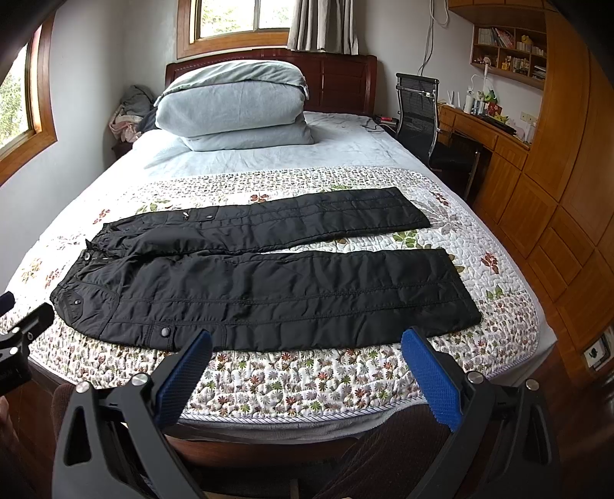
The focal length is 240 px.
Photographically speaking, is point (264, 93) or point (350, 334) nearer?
point (350, 334)

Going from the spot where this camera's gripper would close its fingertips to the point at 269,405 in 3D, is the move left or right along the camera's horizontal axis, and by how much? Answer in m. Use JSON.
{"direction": "left", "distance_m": 0.053}

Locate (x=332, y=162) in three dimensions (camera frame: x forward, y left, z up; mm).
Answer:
(888, -103, 401)

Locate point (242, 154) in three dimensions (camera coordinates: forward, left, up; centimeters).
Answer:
(96.9, 29.1, 48.9)

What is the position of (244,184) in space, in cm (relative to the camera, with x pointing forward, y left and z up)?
(76.1, 21.5, 26.7)

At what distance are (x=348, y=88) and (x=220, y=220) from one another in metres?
1.816

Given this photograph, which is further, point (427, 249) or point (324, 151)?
point (324, 151)

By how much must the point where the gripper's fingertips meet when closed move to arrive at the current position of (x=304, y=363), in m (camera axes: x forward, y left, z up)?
(0.198, 0.005, -0.115)

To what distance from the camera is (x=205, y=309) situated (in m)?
0.372

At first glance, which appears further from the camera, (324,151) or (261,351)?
(324,151)

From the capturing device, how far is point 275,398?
289 mm

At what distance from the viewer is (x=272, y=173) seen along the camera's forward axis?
81.3cm

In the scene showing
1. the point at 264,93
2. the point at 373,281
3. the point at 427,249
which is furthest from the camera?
the point at 264,93

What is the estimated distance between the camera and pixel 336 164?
34.27 inches

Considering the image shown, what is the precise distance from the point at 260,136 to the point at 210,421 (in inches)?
42.85

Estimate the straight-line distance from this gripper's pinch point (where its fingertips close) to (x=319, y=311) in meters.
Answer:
0.252

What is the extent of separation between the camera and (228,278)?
424 millimetres

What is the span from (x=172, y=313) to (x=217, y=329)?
9.2 centimetres

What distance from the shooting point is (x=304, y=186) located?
0.730 meters

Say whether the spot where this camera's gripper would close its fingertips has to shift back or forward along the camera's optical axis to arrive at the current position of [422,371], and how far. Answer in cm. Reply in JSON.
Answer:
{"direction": "back", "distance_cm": 3.9}

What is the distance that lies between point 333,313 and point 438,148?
1404 mm

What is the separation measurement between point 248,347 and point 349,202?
455 millimetres

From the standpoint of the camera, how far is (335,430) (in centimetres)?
27.9

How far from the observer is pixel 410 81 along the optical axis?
1.065m

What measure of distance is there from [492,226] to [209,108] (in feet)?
6.800

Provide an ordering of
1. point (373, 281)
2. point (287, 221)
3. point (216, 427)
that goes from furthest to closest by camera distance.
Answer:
point (287, 221) > point (373, 281) > point (216, 427)

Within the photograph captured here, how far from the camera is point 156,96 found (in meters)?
1.463
